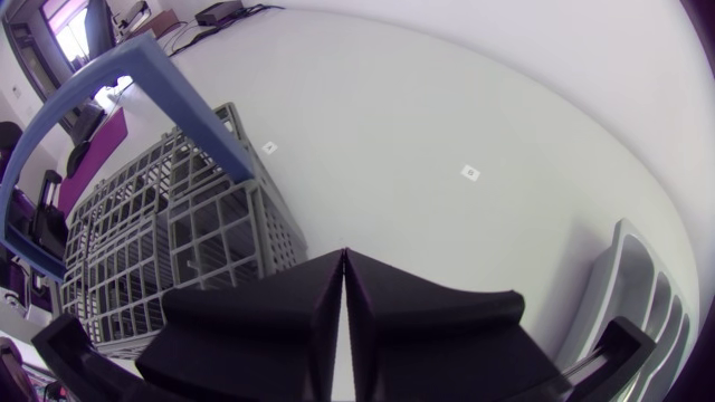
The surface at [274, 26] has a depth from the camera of 54.0 cm.
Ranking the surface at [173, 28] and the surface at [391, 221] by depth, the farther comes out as the surface at [173, 28].
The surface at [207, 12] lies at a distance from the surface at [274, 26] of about 41.8 cm.
